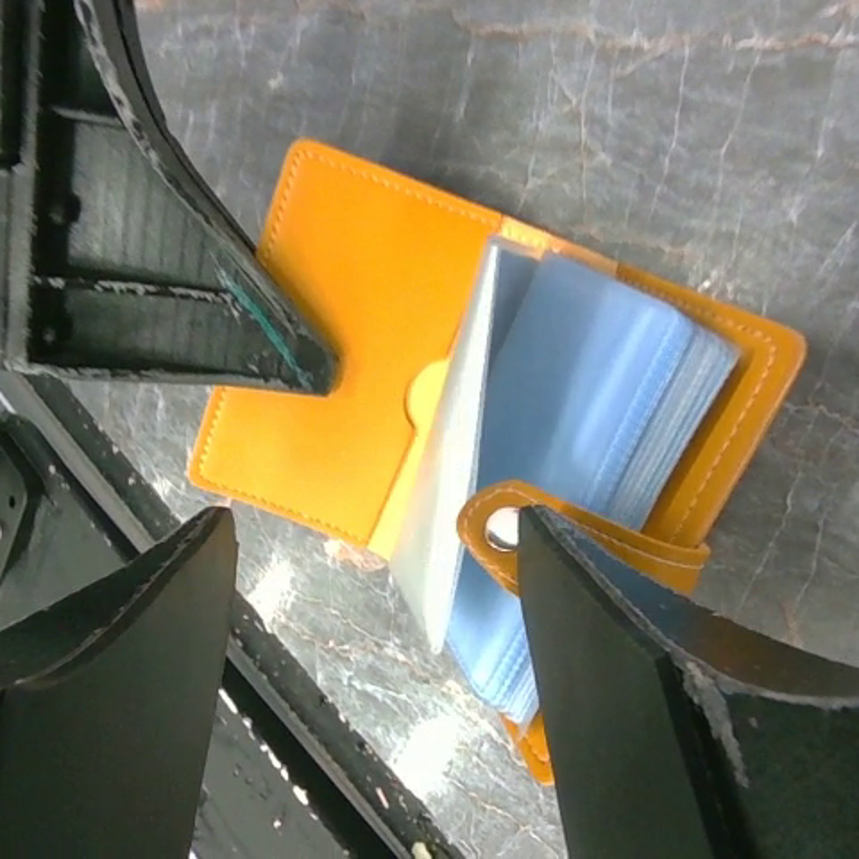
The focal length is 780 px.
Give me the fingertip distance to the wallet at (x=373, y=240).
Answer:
83 mm.
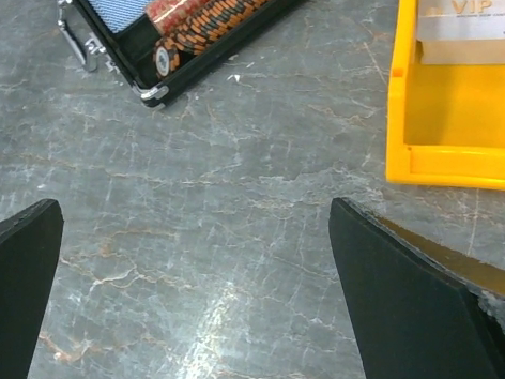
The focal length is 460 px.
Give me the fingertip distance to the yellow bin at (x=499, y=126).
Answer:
292 mm.
